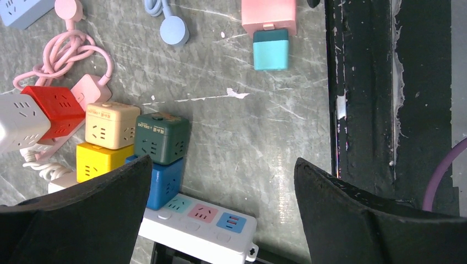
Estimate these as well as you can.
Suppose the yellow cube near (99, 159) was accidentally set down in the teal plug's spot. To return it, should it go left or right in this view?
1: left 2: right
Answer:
1: left
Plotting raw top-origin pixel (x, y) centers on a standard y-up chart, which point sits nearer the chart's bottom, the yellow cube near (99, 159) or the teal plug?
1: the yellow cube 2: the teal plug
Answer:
2: the teal plug
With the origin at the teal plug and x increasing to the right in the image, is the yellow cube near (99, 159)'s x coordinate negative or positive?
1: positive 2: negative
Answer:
2: negative
